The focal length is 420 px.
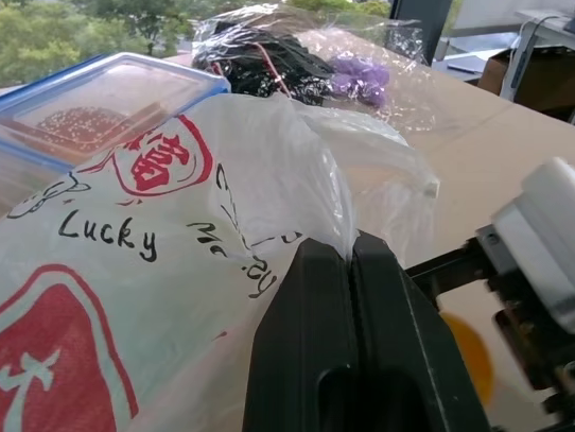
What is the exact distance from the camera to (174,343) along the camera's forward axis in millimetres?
106

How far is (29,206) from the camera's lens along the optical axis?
148 millimetres

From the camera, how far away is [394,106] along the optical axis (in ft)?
1.721

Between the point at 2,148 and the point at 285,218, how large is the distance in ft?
0.904

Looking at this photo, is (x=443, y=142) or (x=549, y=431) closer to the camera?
(x=549, y=431)

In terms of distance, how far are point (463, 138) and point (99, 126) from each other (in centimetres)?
40.4

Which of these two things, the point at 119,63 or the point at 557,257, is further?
the point at 119,63

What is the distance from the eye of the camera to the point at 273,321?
0.070 m

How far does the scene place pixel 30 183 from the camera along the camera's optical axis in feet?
0.979

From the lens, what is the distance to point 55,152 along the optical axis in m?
0.293

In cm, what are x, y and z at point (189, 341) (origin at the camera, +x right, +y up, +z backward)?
(-2.5, -3.1, -10.5)

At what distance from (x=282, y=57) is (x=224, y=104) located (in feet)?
1.178

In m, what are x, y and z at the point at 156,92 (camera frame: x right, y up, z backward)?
(-0.114, 0.107, -0.365)

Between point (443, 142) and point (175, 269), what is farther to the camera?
point (443, 142)

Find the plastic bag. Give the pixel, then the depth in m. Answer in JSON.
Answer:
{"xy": [169, 236], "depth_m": 0.126}

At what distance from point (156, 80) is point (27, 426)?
1.103 feet

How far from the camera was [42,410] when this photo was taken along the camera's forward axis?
10.8cm

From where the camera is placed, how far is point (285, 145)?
0.409 feet
